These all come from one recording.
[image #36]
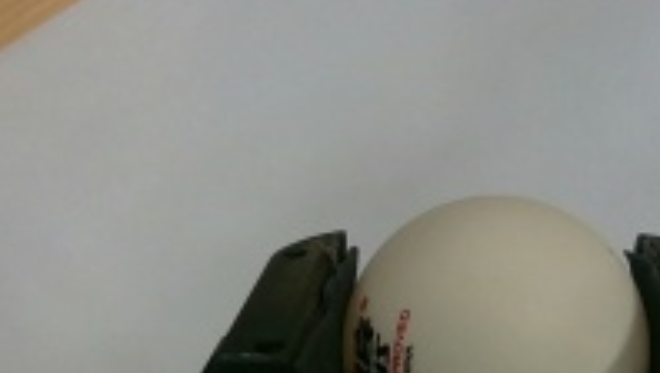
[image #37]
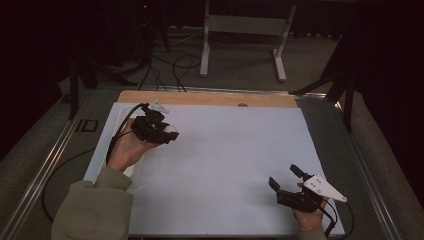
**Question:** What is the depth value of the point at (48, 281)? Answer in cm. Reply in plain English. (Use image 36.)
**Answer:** The point at (48, 281) sits about 28.6 cm away.

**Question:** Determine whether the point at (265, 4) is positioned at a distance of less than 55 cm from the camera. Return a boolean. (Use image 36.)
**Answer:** true

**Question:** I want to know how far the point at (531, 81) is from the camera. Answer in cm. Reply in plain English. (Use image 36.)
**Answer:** The depth is 30.8 cm.

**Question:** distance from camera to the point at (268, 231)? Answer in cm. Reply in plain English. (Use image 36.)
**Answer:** Estimated at 28.7 cm.

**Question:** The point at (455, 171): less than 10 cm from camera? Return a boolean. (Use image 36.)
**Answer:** false

